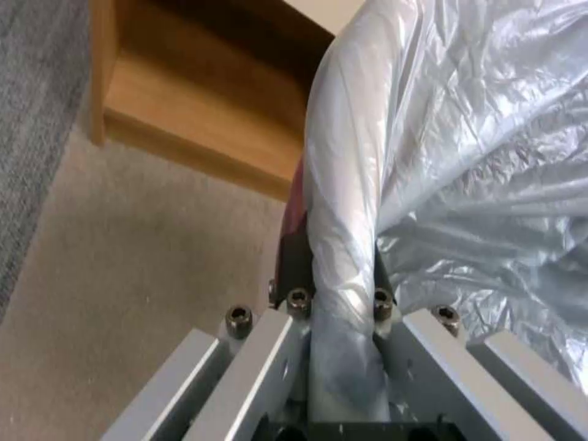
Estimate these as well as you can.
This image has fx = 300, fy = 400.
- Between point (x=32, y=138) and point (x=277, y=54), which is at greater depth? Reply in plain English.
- Given point (x=32, y=138) and point (x=277, y=54), the farther one from the lens is point (x=277, y=54).
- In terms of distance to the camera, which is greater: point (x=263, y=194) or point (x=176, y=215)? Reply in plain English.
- Depth comparison of point (x=263, y=194) and point (x=176, y=215): the farther is point (x=263, y=194).
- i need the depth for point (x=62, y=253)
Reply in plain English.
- From the viewpoint of this photo, point (x=62, y=253) is 0.373 m away.
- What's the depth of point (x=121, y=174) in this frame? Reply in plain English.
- Looking through the camera, point (x=121, y=174) is about 0.442 m away.
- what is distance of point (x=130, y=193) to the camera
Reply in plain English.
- The picture puts point (x=130, y=193) at a depth of 0.439 m.
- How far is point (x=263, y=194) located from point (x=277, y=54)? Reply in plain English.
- Taking depth into account, point (x=263, y=194) and point (x=277, y=54) are 0.230 m apart.
